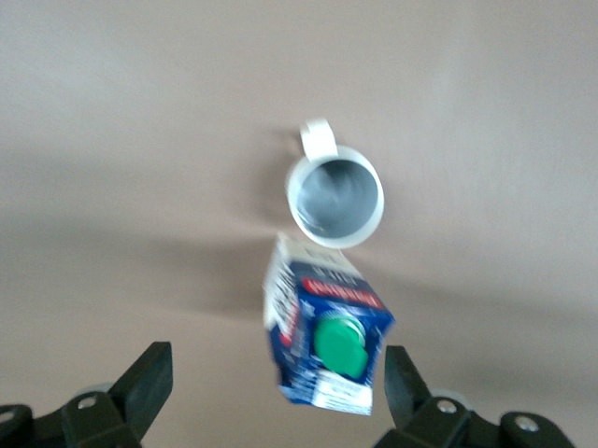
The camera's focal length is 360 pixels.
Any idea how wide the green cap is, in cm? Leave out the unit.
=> 2.9
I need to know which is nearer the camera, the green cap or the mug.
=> green cap
